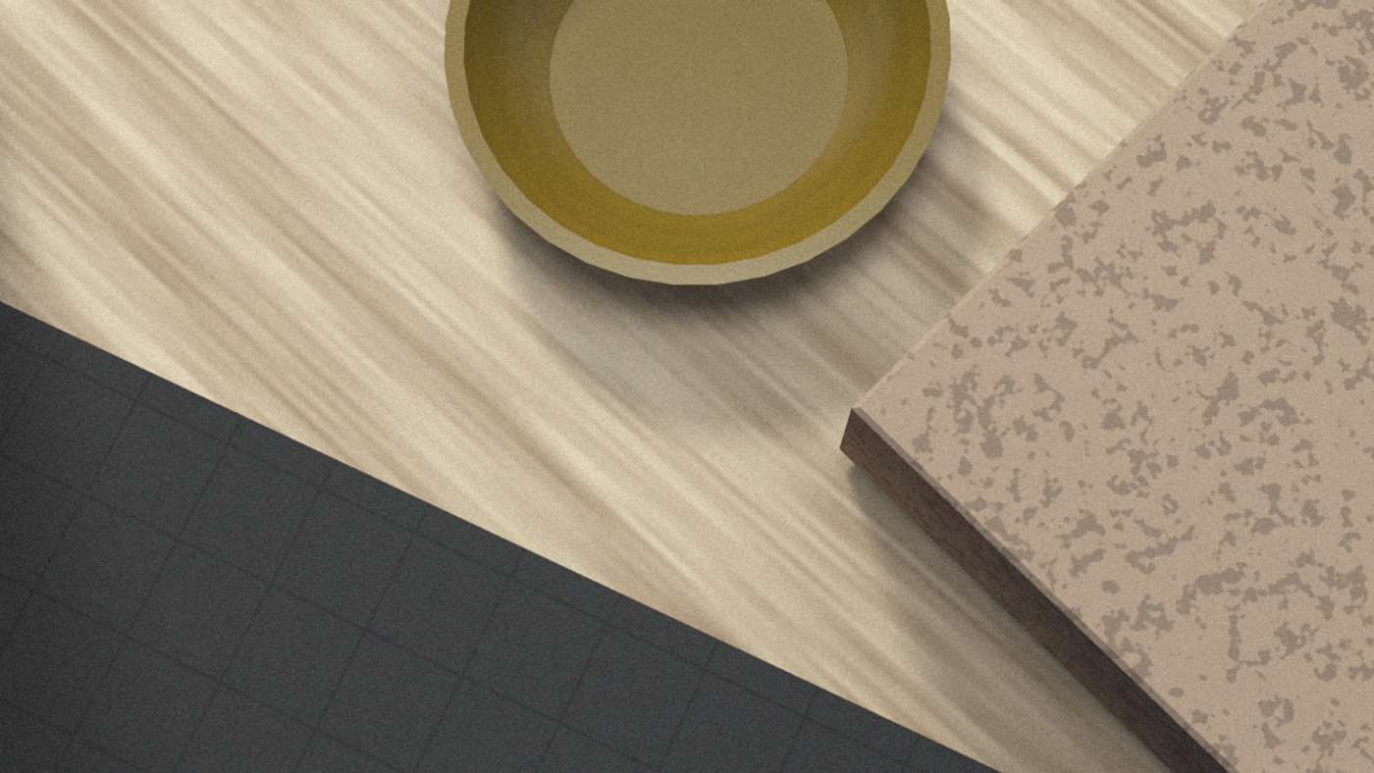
Q: The surface at <1237, 415> is how far from the camera? Reply in plain English.
A: Along the camera's viewing axis, the surface at <1237, 415> is 0.238 m out.
Q: what depth is the surface at <1367, 174> at
Reply in plain English.
A: The picture puts the surface at <1367, 174> at a depth of 0.245 m.
Q: Distance between the surface at <1107, 327> and the surface at <763, 652> please
Reply in plain English.
A: The actual distance between the surface at <1107, 327> and the surface at <763, 652> is close to 0.070 m.
Q: what depth is the surface at <1125, 674> at
Reply in plain English.
A: Along the camera's viewing axis, the surface at <1125, 674> is 0.233 m out.
